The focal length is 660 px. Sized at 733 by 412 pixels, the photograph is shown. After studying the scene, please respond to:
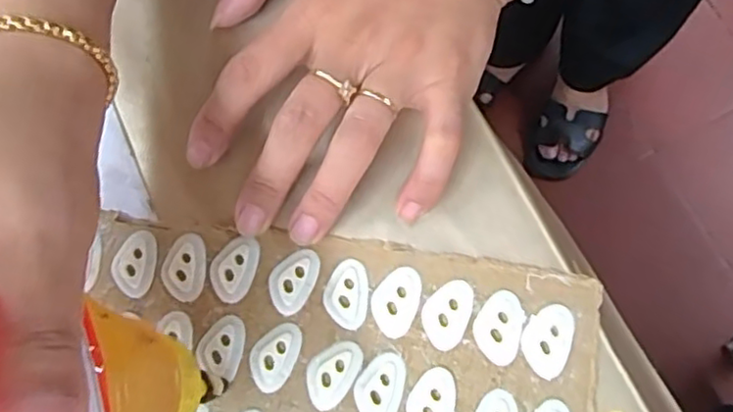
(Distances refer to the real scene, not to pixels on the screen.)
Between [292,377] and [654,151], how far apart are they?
35.85 inches

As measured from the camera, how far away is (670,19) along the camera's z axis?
91.5 cm

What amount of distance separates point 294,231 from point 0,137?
11.6 centimetres

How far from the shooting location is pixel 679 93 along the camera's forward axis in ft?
3.356

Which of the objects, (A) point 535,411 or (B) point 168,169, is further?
(B) point 168,169

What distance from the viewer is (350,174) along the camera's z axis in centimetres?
24.7

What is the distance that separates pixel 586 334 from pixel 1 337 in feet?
0.626

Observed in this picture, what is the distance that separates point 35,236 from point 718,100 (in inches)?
42.20

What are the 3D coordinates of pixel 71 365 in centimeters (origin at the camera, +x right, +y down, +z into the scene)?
(-6.7, 3.6, 15.0)

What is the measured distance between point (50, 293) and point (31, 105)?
0.057 metres

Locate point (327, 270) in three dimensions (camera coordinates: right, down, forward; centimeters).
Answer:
(-1.5, 2.5, 25.9)

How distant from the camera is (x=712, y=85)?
101.9 centimetres

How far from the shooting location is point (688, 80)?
102.5 cm

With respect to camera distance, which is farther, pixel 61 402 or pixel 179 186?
pixel 179 186

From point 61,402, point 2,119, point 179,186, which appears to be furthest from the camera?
point 179,186

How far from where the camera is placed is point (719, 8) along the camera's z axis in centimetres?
102.8

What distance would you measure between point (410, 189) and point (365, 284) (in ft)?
0.133

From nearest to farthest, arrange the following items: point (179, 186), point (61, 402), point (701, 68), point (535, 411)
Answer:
point (61, 402) → point (535, 411) → point (179, 186) → point (701, 68)

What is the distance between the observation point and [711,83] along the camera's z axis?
3.347 feet

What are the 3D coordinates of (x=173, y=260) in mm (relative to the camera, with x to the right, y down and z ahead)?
(-77, 22, 262)

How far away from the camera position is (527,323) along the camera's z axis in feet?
0.809

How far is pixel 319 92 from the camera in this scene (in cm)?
24.5

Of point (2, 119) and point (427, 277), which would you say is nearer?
point (2, 119)
